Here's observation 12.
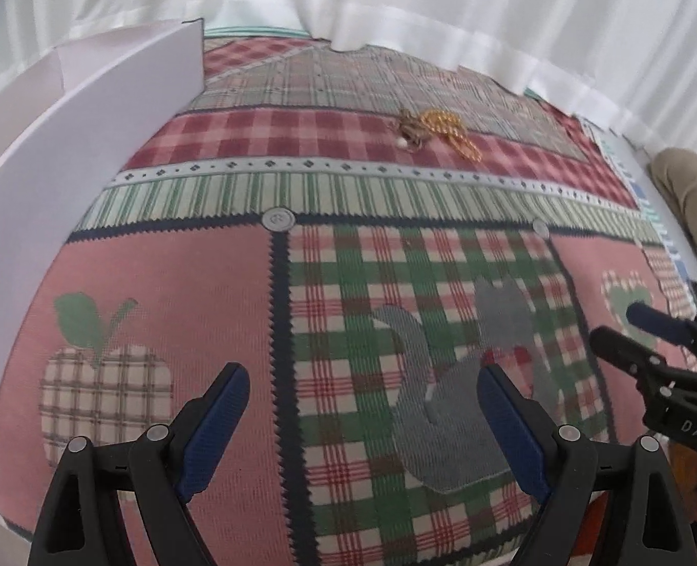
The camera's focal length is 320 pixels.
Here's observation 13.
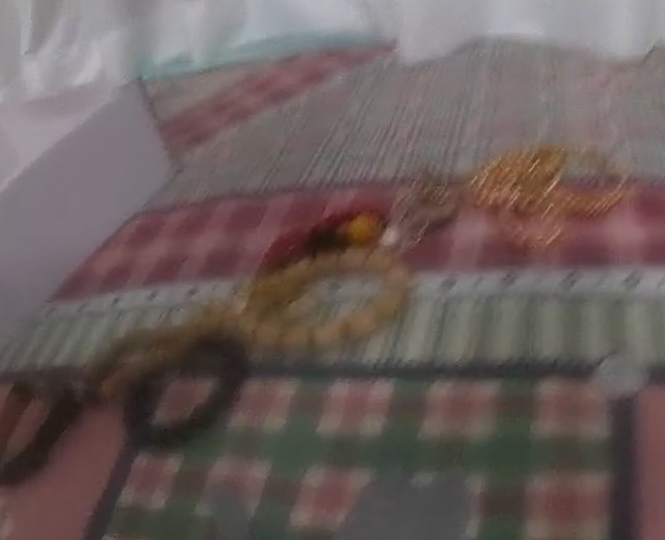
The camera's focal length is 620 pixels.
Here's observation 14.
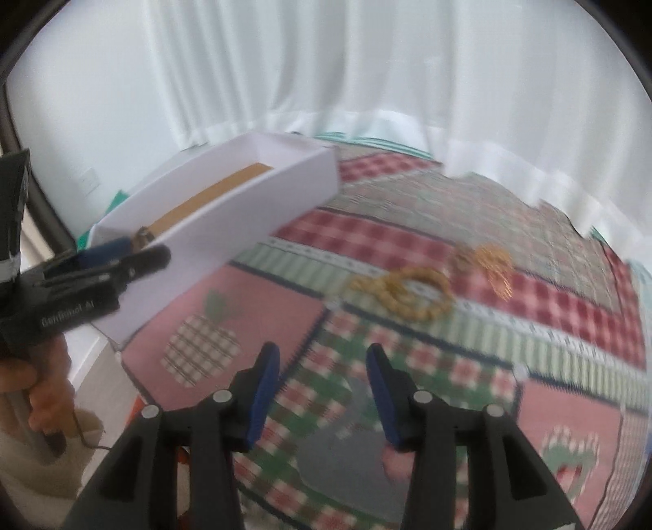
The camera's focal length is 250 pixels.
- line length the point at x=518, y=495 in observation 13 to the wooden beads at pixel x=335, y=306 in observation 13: 157 millimetres
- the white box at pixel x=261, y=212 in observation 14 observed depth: 367 millimetres
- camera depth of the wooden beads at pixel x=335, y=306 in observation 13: 350 millimetres
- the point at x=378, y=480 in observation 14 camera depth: 170 millimetres
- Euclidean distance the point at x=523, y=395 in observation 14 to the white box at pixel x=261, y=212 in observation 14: 430 millimetres
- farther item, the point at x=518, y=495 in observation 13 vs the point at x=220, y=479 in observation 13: the point at x=220, y=479 in observation 13
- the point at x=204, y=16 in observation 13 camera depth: 720 millimetres
